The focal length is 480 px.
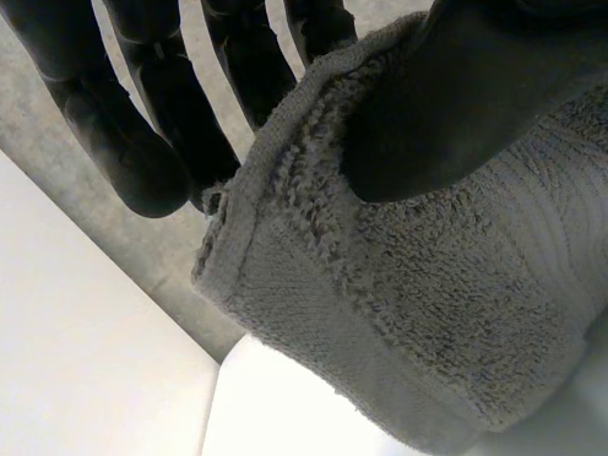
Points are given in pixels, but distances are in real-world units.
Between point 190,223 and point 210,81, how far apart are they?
19.3 centimetres

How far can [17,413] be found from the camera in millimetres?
360

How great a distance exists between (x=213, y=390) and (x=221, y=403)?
0.211 ft

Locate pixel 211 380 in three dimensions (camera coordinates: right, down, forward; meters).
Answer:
(-0.121, 0.199, 0.626)

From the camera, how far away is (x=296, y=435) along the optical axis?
0.367 m

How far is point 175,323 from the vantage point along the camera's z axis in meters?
0.682

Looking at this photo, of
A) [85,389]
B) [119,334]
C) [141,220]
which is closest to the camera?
[85,389]

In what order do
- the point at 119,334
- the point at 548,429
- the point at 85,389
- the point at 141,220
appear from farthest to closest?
the point at 141,220, the point at 119,334, the point at 85,389, the point at 548,429

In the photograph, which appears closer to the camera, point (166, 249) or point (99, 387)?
point (99, 387)

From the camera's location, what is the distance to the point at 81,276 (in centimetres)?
56.2

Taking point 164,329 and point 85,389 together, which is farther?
point 164,329

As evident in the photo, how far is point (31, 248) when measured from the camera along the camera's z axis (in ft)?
1.705

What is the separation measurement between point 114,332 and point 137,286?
0.130 m

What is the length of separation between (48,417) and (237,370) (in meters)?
0.247

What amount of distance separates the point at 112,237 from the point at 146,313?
4.73 inches

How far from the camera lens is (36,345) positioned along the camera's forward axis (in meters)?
0.425

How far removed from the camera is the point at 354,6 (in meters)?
0.619

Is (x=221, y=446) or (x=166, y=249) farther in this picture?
(x=166, y=249)

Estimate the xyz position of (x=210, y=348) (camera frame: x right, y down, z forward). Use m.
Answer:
(-0.135, 0.173, 0.690)

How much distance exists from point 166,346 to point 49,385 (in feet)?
0.669

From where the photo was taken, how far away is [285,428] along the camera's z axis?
1.276ft

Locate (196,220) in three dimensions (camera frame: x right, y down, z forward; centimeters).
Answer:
(-14.8, -1.1, 66.0)

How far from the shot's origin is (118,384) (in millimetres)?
474
